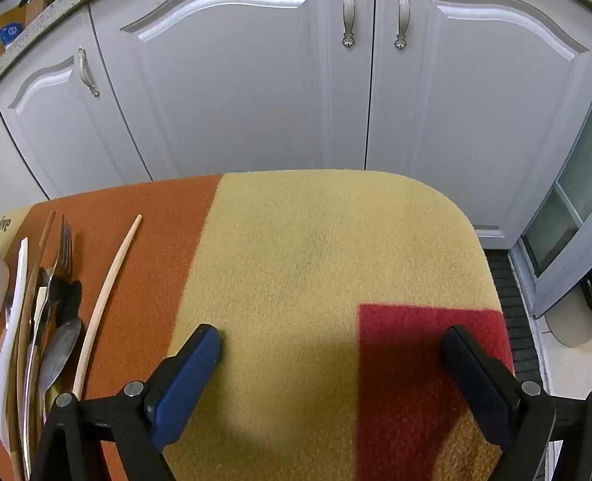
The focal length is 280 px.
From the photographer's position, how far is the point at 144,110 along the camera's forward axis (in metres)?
0.43

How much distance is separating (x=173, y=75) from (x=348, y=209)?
0.41 metres

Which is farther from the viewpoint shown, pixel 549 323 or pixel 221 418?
pixel 549 323

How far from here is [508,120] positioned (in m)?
0.36

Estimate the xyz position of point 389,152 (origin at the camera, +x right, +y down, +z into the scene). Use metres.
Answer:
(0.162, -0.156, 0.465)

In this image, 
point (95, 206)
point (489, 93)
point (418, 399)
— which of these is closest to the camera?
point (418, 399)

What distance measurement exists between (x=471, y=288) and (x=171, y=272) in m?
0.15

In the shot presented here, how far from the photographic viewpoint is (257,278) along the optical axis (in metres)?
0.14

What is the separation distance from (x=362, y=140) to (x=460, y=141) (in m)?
0.18

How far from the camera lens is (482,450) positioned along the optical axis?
0.07 m

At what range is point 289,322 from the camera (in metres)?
0.12

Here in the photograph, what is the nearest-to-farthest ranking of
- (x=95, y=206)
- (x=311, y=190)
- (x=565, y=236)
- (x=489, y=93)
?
(x=311, y=190), (x=95, y=206), (x=489, y=93), (x=565, y=236)

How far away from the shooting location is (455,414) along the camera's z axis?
0.08m

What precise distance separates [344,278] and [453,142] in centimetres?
43.4

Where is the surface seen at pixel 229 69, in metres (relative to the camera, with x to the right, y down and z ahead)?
(-0.108, -0.259, 0.370)

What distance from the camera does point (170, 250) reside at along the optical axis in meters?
0.15

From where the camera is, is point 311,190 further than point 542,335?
No

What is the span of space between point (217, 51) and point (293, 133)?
19.0 cm

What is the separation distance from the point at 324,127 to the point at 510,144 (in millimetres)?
352

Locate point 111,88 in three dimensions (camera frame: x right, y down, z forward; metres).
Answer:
(-0.347, -0.279, 0.387)

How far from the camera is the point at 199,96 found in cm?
40.9

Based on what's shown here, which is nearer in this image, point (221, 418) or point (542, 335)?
point (221, 418)

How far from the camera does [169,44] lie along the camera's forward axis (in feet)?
1.09
